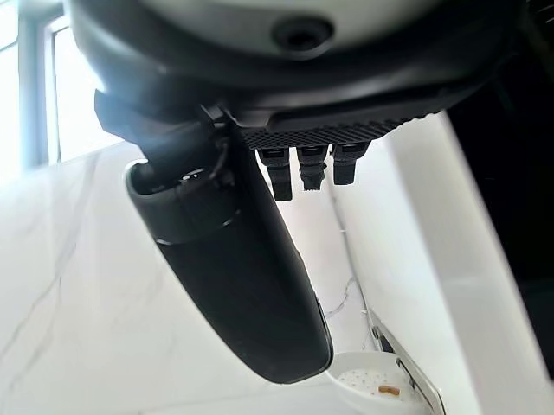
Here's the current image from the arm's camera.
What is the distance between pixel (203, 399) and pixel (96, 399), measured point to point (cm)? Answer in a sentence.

A straight line from pixel (203, 399) to pixel (96, 399) would be 31 cm long.

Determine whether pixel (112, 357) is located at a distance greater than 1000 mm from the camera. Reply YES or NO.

NO

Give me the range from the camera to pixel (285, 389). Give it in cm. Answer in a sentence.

Pixel (285, 389) is at a depth of 62 cm.

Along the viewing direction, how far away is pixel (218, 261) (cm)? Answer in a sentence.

The depth of pixel (218, 261) is 7 cm.

